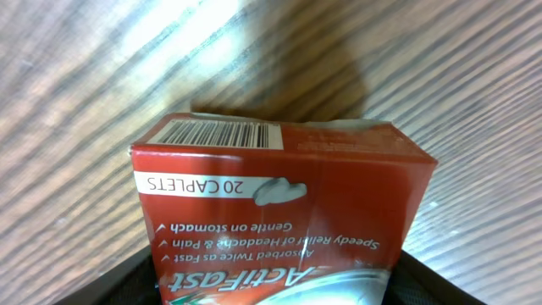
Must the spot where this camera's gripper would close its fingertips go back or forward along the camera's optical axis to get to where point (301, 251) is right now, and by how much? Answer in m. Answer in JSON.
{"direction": "back", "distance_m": 0.024}

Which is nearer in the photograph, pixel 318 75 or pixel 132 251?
pixel 318 75

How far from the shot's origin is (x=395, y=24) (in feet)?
0.283

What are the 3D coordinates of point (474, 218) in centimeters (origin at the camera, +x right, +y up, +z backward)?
(9.3, -3.0, -12.2)

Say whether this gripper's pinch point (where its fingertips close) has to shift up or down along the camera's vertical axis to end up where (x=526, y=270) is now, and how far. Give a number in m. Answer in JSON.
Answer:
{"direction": "down", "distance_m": 0.025}

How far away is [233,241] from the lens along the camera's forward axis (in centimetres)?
6.9

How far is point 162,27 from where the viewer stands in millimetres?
87

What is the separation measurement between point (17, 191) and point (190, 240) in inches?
4.00

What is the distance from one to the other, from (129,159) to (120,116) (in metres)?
0.018

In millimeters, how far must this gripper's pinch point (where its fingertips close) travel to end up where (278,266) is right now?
23

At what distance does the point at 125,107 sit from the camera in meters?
0.099

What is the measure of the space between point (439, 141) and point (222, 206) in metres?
0.088

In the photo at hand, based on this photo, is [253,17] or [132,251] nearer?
[253,17]

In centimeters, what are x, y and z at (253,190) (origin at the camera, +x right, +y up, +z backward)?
(-0.3, -0.9, -6.3)

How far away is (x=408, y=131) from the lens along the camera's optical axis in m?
0.103

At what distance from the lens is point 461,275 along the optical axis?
140 mm

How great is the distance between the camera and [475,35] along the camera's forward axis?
8.7 centimetres

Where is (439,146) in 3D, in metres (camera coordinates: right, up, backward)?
(0.066, 0.002, -0.106)

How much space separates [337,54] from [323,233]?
5.8 cm

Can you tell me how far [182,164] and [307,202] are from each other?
3.0 centimetres

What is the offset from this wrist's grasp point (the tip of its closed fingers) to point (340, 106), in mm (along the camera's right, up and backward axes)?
(26, 51, -4)

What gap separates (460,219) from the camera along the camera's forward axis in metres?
0.123

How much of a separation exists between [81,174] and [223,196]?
0.084 meters

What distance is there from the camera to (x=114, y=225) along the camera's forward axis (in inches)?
4.96

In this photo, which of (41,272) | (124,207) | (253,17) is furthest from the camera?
(41,272)

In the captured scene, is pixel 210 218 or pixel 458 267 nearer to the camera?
pixel 210 218

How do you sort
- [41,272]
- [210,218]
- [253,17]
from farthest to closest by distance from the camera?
[41,272], [253,17], [210,218]
